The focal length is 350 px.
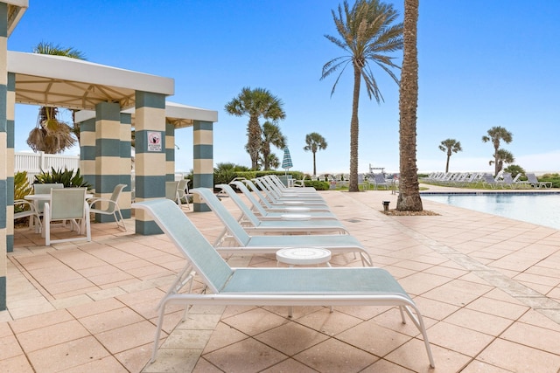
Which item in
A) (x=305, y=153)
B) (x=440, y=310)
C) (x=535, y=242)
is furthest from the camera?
(x=305, y=153)

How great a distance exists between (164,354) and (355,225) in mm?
5935

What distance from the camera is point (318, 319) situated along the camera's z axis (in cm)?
279

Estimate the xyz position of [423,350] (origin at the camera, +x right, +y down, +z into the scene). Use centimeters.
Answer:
(92, 106, 227)

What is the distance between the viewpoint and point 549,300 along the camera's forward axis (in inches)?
124

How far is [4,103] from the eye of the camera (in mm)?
3047

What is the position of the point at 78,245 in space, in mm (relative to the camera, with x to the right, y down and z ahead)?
(-3320, 965, 5824)

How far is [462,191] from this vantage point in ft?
64.8

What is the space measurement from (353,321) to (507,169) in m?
35.9

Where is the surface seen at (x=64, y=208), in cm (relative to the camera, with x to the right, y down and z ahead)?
(-362, 37, 595)

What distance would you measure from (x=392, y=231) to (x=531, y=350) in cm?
464

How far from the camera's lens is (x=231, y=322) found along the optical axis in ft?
9.00

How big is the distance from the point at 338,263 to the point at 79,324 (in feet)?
9.52

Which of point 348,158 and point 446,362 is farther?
point 348,158

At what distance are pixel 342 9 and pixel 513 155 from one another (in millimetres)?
41227

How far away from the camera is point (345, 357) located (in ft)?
7.21

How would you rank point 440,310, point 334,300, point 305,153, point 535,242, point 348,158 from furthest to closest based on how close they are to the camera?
1. point 305,153
2. point 348,158
3. point 535,242
4. point 440,310
5. point 334,300

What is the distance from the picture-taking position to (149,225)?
21.9 ft

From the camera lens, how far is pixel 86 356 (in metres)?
2.23

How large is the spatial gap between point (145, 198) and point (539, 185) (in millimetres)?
26670

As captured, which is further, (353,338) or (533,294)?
(533,294)

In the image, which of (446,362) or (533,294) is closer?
(446,362)

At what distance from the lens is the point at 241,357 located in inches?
86.8
